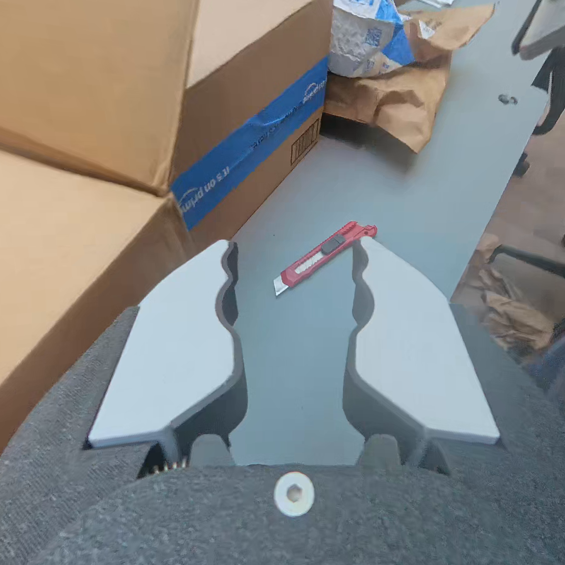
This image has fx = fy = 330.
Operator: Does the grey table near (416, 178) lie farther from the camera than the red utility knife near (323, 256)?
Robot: Yes
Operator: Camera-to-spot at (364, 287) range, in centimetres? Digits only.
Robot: 9.9
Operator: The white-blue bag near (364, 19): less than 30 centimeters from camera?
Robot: No
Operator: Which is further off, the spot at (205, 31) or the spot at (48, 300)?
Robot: spot at (205, 31)
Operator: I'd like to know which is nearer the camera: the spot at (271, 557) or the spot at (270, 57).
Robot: spot at (271, 557)
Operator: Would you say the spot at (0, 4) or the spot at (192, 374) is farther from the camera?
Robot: spot at (0, 4)
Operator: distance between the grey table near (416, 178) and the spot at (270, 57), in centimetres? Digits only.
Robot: 28.6
